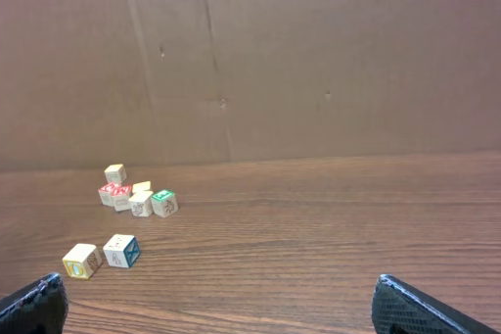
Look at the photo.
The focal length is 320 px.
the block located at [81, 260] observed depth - 15.2 inches
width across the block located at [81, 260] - 1.9 inches
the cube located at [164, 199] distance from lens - 19.3 inches
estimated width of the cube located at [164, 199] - 1.5 inches
